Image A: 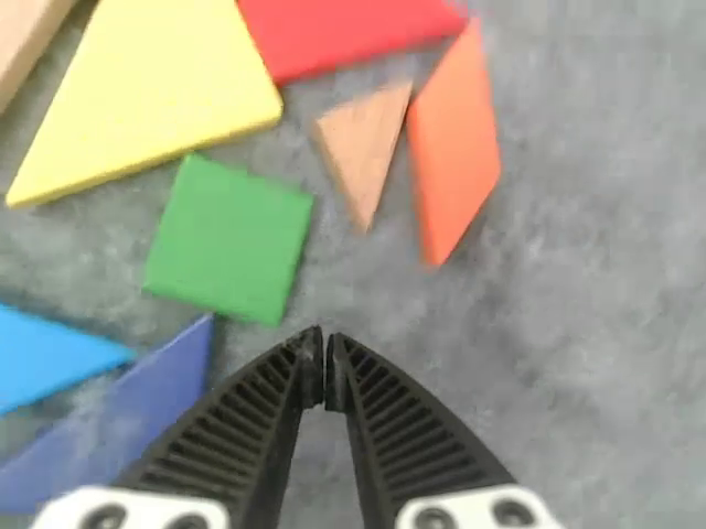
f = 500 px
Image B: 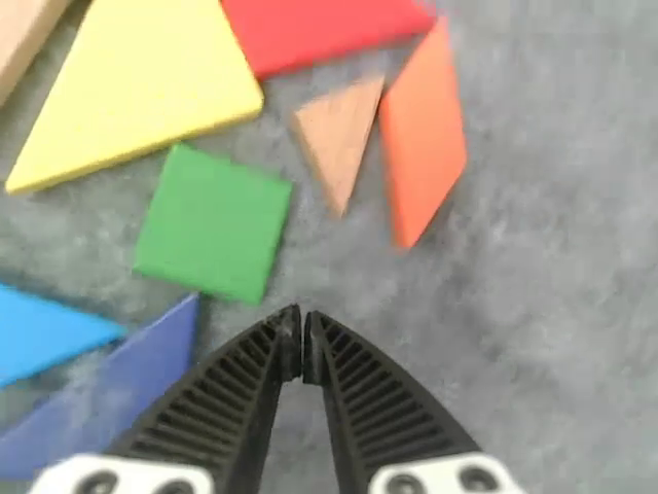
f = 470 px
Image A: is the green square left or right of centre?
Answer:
left
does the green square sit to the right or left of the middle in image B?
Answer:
left
